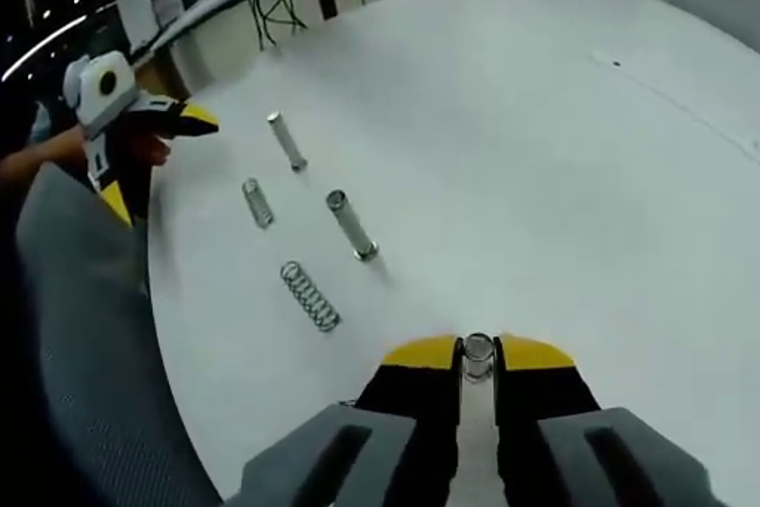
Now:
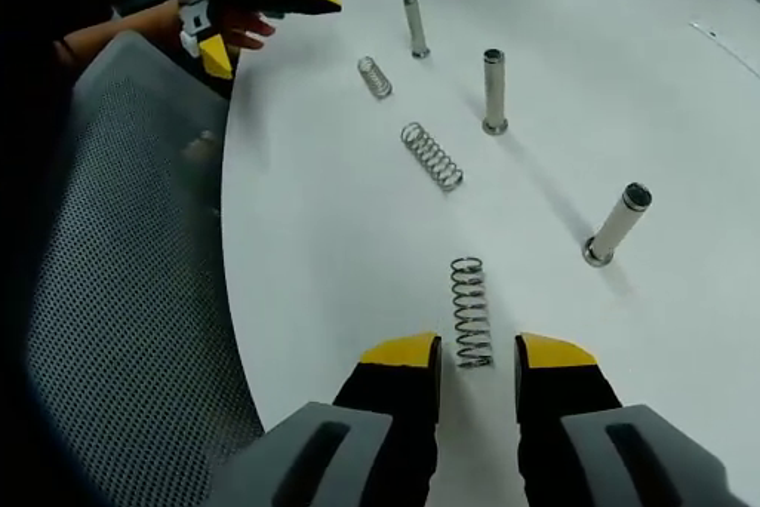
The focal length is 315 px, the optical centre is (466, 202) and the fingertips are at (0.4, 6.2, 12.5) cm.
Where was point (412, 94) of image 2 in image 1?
[292, 218]
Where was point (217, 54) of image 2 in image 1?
[116, 203]
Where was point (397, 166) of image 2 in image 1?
[284, 303]
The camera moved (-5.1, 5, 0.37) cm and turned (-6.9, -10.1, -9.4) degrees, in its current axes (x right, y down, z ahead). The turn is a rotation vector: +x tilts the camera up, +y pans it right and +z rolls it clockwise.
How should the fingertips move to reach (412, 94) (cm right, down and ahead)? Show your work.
Match in image 1: (292, 218)
Lens distortion: too large to triangulate
Depth by eye ≈ 23.2 cm
Right of the camera ≈ -4.2 cm
Down from the camera ≈ -8.4 cm
Offset = (right, down, depth) - fingertips = (-4.2, -8.4, 23.2) - (0.4, 6.2, 12.5) = (-4.6, -14.6, 10.7) cm
Between the fingers? no
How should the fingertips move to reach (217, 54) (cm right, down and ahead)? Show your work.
Match in image 1: (116, 203)
Lens distortion: too large to triangulate
Depth by eye ≈ 15.6 cm
Right of the camera ≈ -18.3 cm
Down from the camera ≈ -10.9 cm
Offset = (right, down, depth) - fingertips = (-18.3, -10.9, 15.6) - (0.4, 6.2, 12.5) = (-18.7, -17.1, 3.1) cm
Between the fingers? no
